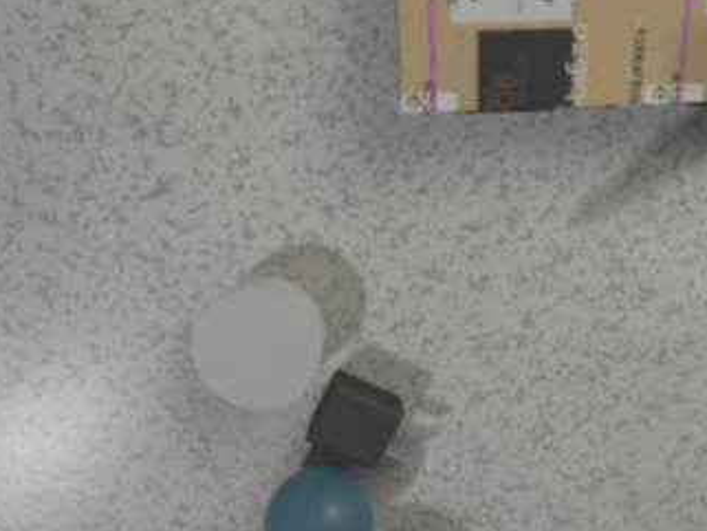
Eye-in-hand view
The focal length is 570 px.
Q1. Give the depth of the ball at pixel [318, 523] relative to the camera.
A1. It's 196 mm away.

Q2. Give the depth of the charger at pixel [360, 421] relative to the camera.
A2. It's 209 mm away.

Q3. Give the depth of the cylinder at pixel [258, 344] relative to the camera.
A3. It's 202 mm away.

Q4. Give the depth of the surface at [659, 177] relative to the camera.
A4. It's 209 mm away.

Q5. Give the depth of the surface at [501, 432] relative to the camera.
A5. It's 229 mm away.

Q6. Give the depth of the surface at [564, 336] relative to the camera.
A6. It's 221 mm away.

